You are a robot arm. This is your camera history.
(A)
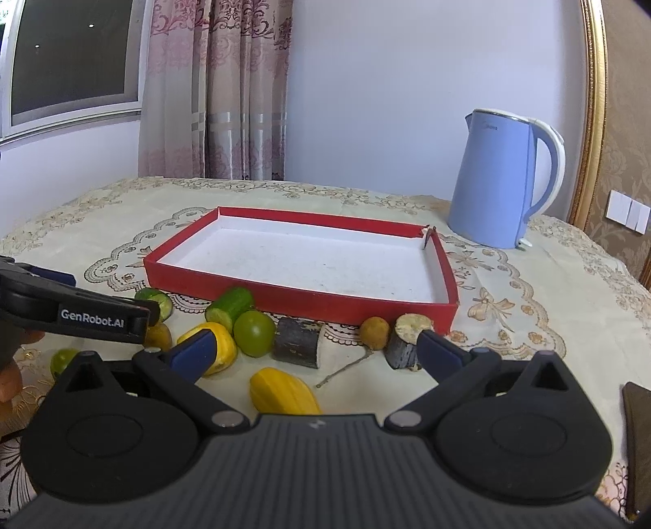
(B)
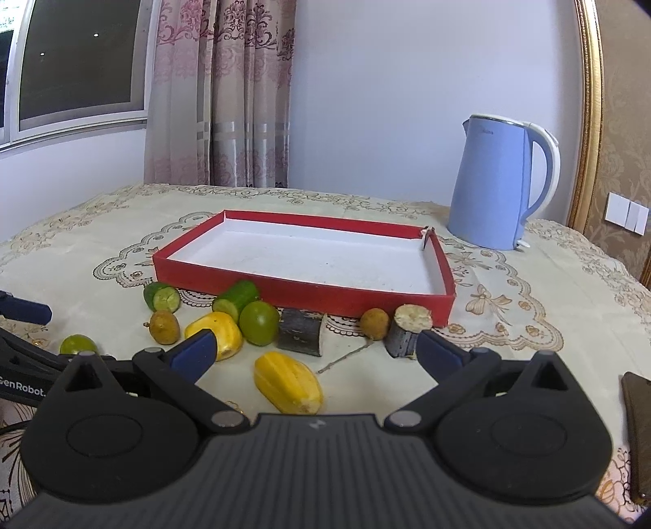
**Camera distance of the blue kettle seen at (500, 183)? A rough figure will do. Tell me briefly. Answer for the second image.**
The blue kettle seen at (500, 183) sits about 17 inches away.

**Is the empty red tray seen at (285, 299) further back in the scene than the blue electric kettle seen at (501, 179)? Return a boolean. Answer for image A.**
False

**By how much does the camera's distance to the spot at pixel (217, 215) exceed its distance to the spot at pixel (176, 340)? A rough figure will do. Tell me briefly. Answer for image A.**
Depth difference is 8 inches.

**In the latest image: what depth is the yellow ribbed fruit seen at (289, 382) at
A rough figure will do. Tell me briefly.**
The depth is 7 inches.

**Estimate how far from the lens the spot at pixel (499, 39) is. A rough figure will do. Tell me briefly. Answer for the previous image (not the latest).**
31 inches.

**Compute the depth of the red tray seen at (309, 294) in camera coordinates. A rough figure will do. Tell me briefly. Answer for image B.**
The red tray seen at (309, 294) sits about 11 inches away.

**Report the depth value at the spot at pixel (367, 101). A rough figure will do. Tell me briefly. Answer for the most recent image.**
I'd say 47 inches.

